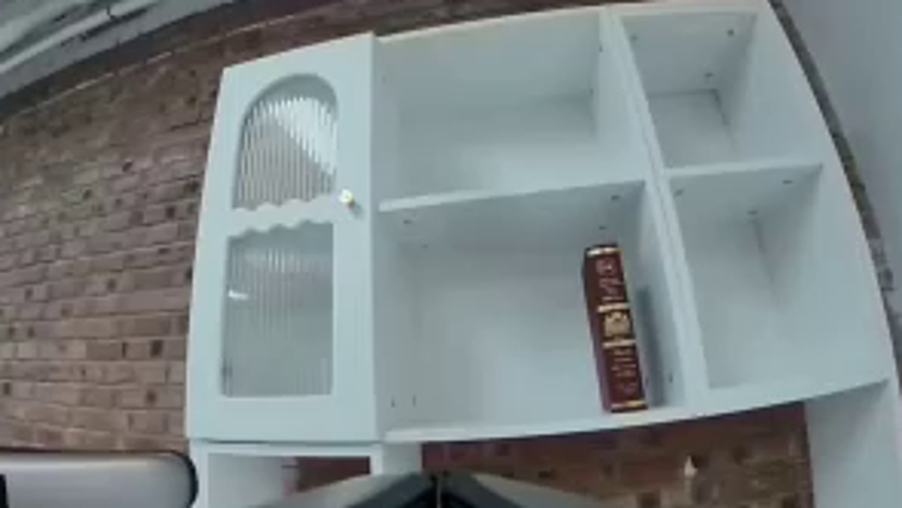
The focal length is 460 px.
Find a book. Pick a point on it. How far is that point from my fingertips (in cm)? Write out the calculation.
Where the fingertips would meet: at (424, 470), depth ≈ 10.7 cm
Book: at (613, 325), depth ≈ 57.8 cm
Ahead = object depth - fingertip depth = 57.8 - 10.7 = 47.1 cm
Right of the fingertips ≈ 21.4 cm
Down from the fingertips ≈ 4.1 cm
Total distance = √(ahead² + right² + down²) = √(47.1² + 21.4² + 4.1²) = 51.9 cm
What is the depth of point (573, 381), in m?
0.77
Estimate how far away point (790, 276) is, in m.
0.69
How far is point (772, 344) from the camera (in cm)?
72.7
